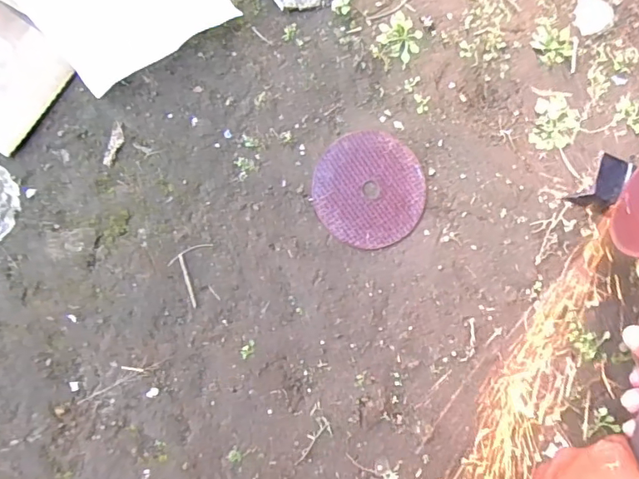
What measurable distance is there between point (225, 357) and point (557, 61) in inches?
16.33

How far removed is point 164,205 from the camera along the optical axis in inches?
15.97

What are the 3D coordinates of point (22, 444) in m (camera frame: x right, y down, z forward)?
(-0.227, 0.157, 0.380)

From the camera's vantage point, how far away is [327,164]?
43.9 cm

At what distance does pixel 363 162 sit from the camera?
1.459ft

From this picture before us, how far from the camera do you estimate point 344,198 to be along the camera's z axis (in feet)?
1.449

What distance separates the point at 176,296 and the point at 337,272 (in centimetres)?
13.6

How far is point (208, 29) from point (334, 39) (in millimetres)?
109

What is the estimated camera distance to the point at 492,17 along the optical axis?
0.477 m

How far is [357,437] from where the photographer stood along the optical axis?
17.11 inches

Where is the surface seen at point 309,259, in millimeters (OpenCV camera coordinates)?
(-8, 18, 433)

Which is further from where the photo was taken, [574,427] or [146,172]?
[574,427]

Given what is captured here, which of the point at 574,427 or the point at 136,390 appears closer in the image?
the point at 136,390

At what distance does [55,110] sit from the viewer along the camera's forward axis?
39.2 cm

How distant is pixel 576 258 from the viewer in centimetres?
48.2

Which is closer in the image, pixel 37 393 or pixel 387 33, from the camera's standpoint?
pixel 37 393

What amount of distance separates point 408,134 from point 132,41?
24.7cm

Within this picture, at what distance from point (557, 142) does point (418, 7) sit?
18.5 cm

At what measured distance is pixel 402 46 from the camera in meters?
0.456

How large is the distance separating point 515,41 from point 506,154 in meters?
0.107

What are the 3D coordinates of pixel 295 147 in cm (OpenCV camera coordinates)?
(-2.1, -8.0, 43.6)
